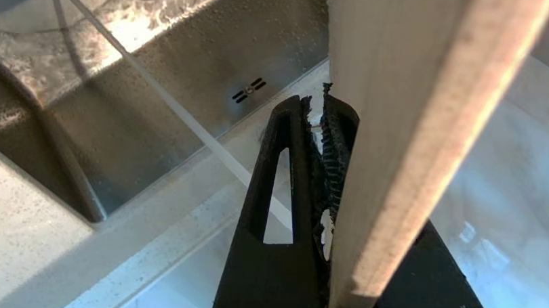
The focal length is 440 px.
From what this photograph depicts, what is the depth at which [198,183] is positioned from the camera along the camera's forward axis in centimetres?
56.2

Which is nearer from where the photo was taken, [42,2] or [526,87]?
[42,2]

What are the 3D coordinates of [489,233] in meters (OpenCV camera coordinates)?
(0.276, 0.102, 0.566)

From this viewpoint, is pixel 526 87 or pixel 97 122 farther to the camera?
pixel 526 87

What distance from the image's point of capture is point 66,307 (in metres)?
0.550

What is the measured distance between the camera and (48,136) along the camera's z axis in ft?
1.841

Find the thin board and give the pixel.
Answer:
(437, 51)

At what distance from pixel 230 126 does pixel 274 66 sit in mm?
109

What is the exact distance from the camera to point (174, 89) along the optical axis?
1.932 feet

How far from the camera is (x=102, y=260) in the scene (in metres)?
0.536

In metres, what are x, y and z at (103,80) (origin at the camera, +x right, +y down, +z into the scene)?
(-0.238, -0.102, 0.600)

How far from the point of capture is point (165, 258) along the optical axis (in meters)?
0.578

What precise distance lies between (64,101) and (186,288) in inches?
11.70

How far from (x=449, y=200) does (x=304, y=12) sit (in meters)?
0.335

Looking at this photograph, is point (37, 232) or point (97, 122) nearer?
point (37, 232)

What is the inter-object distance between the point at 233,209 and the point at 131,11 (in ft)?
0.991

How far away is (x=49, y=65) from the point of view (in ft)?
1.813

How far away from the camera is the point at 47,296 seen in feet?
1.674
